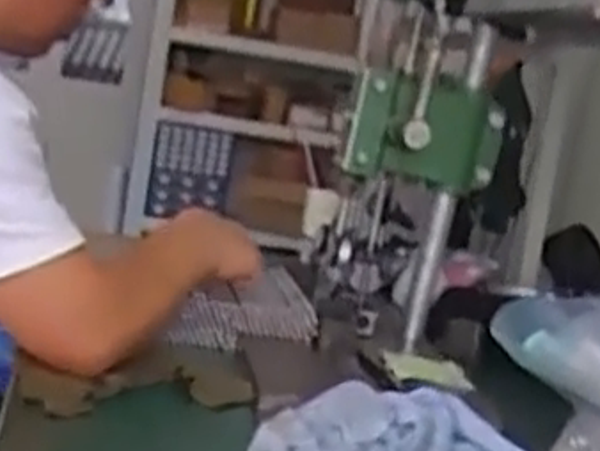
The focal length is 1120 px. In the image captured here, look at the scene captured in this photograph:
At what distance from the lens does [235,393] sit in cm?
106.7

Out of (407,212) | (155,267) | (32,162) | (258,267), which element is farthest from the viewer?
(407,212)

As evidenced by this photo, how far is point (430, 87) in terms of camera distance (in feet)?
4.090

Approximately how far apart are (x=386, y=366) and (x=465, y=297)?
0.337 m

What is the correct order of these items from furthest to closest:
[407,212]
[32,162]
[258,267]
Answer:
[407,212], [258,267], [32,162]

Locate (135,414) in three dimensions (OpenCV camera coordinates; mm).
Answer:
(-147, 170, 1007)

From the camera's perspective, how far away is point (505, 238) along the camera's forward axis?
1.739 meters

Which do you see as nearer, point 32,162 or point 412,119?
point 32,162

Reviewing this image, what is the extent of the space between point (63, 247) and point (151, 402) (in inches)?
6.55

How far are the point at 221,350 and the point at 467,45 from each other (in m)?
0.432

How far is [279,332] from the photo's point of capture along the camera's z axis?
4.086 feet

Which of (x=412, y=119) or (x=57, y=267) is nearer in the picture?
(x=57, y=267)

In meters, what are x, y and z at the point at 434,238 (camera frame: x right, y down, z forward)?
(0.158, 0.016, 1.313)

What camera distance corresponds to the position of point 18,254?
96.5 cm

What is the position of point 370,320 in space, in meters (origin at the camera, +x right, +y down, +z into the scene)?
(0.083, 0.112, 1.310)

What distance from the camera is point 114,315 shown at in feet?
3.346

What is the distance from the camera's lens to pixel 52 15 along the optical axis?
1.044 metres

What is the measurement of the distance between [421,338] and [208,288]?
291mm

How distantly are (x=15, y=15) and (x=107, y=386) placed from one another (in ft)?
1.172

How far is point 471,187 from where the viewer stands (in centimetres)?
129.2

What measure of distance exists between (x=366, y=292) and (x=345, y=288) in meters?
0.037

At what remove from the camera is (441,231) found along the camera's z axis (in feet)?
4.300

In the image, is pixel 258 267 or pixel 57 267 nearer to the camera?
pixel 57 267
